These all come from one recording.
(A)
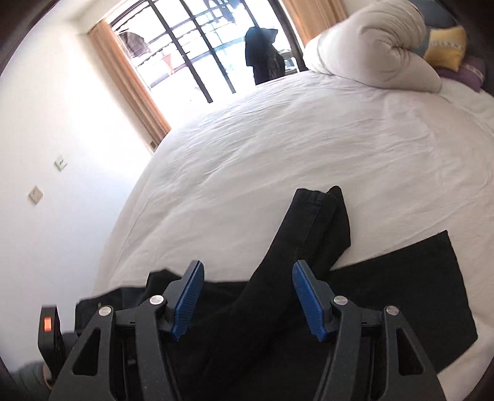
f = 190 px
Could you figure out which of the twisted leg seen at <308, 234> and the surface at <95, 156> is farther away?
The surface at <95, 156>

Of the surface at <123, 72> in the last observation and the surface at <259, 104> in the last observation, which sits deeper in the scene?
The surface at <123, 72> in the last observation

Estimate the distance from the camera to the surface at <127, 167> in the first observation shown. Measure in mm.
~1549 mm

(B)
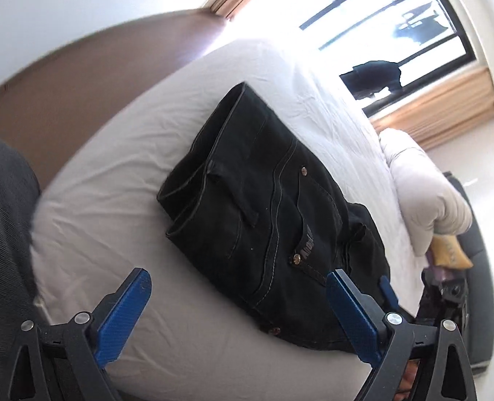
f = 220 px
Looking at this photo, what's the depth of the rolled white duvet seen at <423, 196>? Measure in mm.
~1050 mm

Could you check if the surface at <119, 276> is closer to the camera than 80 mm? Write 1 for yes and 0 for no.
0

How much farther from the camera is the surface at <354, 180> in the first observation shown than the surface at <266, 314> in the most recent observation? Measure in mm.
111 mm

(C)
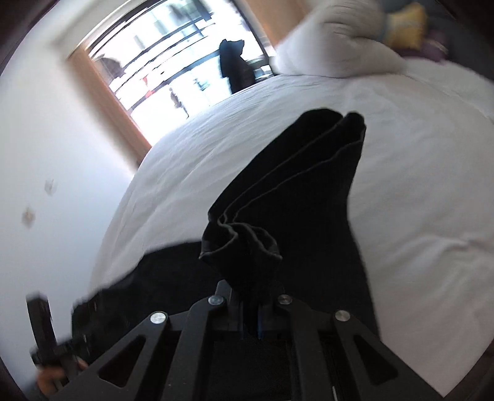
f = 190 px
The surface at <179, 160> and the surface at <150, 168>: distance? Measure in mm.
~207 mm

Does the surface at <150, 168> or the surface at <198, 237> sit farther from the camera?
The surface at <150, 168>

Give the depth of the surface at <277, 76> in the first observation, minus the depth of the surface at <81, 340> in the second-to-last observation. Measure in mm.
1452 mm

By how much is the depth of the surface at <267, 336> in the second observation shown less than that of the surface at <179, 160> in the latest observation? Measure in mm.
406 mm

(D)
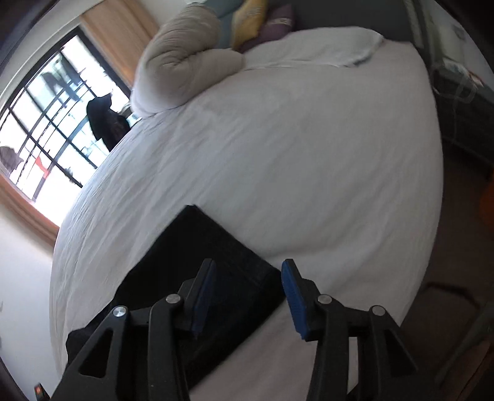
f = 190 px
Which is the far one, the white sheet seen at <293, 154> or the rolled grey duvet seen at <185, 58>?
The rolled grey duvet

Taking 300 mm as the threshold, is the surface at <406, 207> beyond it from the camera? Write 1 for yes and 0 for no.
0

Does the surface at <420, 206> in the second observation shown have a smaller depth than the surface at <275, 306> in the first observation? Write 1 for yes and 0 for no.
0

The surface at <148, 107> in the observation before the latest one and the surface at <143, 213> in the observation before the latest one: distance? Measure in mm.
~2946 mm

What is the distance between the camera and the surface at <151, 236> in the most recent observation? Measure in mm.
~307 mm

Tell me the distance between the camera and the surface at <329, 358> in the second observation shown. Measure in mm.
~249 mm

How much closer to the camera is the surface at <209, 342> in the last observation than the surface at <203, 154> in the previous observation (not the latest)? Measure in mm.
389 mm

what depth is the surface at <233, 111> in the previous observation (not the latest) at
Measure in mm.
~766 mm

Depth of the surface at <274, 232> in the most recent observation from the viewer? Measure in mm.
~219 mm

